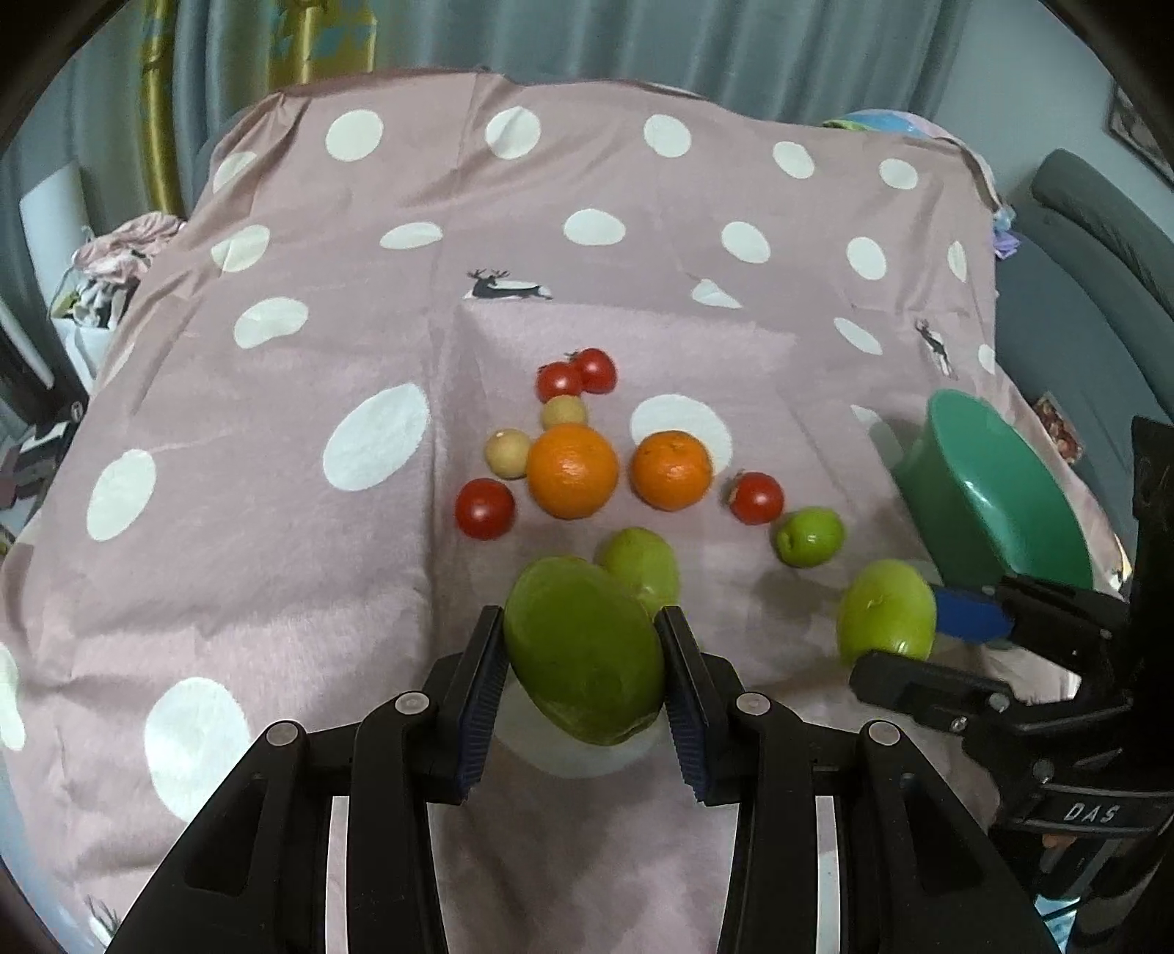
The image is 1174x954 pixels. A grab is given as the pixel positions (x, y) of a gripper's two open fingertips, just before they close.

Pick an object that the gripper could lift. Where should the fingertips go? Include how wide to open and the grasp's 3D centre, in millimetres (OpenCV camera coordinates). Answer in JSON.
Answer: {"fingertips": [[729, 528], [742, 467]], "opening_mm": 47, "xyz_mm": [86, -2, 244]}

